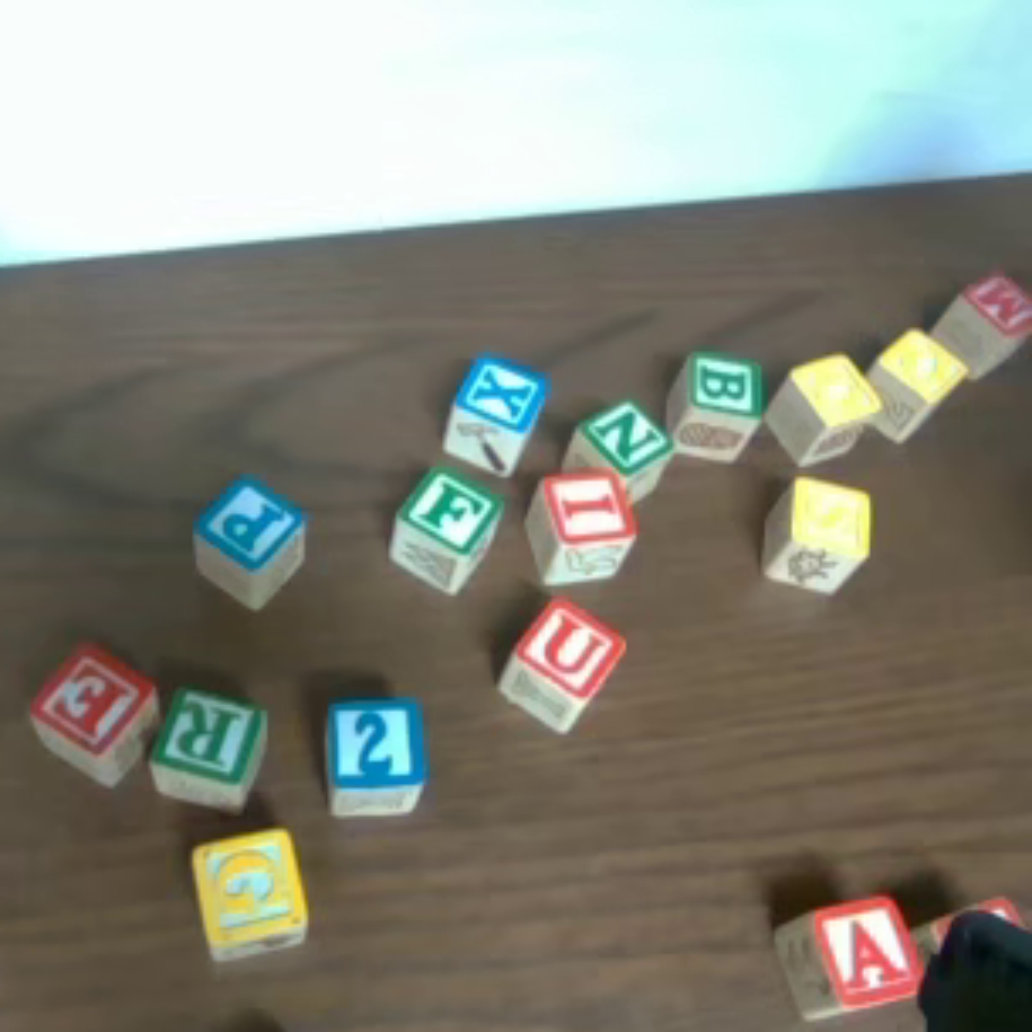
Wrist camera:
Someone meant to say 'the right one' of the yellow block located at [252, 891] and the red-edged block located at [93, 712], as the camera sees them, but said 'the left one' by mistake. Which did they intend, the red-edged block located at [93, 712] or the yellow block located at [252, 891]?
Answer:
the yellow block
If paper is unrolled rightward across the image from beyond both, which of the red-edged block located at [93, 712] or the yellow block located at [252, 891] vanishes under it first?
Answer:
the red-edged block
